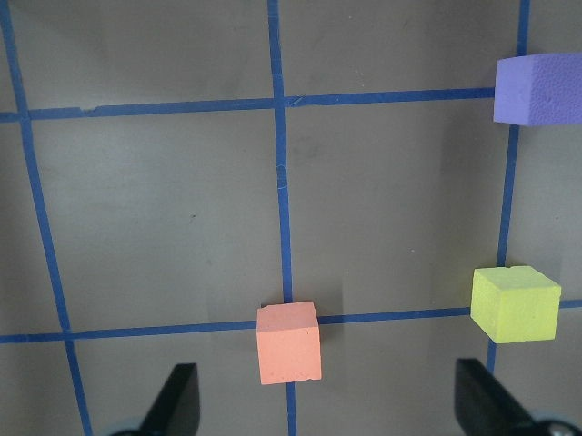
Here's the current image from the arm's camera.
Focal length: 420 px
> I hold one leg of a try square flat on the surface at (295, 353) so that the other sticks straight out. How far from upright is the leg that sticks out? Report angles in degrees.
roughly 2°
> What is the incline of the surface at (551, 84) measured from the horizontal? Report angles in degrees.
roughly 8°
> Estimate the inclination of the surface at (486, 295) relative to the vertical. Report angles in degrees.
roughly 1°
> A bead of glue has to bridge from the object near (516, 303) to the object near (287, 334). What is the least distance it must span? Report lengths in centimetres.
roughly 17 centimetres
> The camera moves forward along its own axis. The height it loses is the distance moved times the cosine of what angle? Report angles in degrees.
roughly 16°
